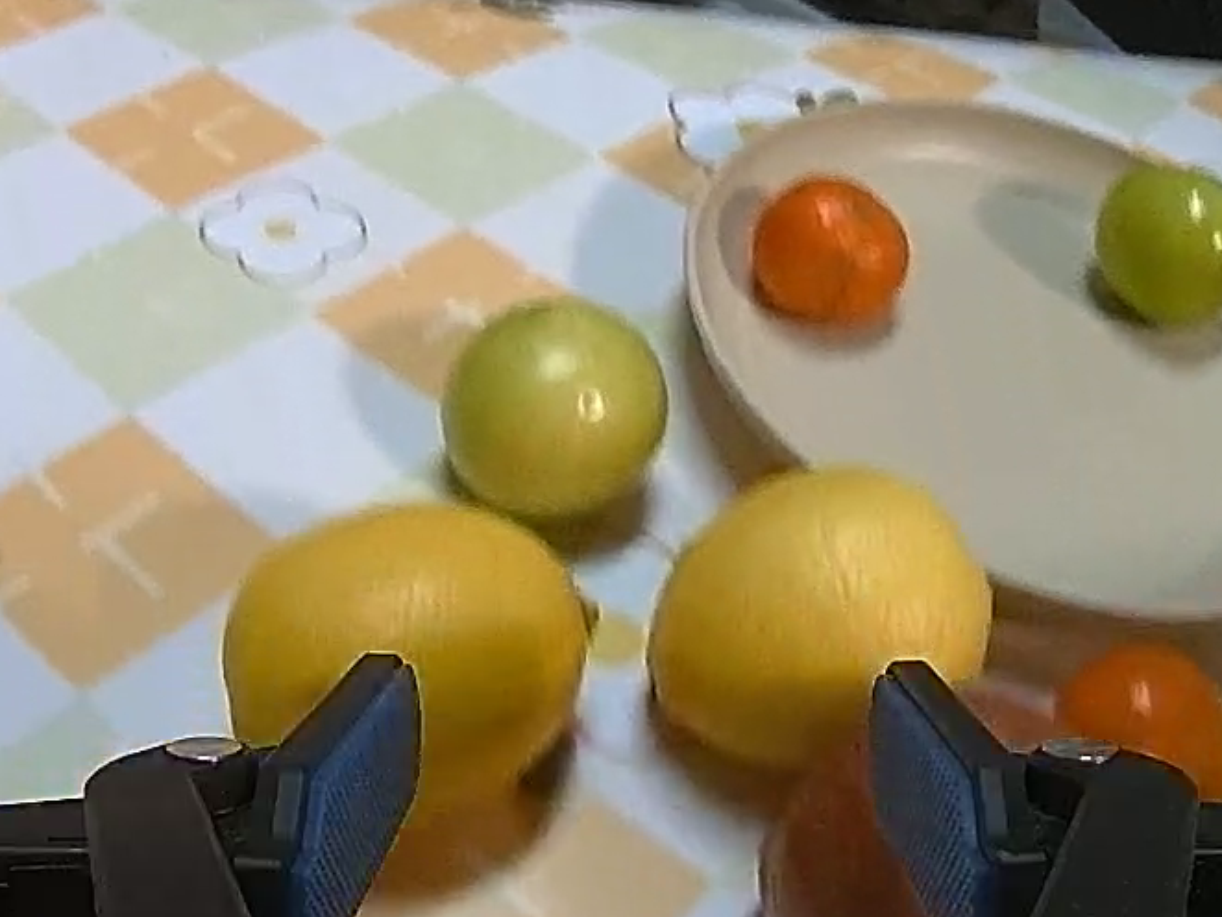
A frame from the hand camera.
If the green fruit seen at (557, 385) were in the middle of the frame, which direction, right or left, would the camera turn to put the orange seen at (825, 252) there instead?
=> right
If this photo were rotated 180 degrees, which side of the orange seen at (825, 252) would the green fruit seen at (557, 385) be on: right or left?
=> right
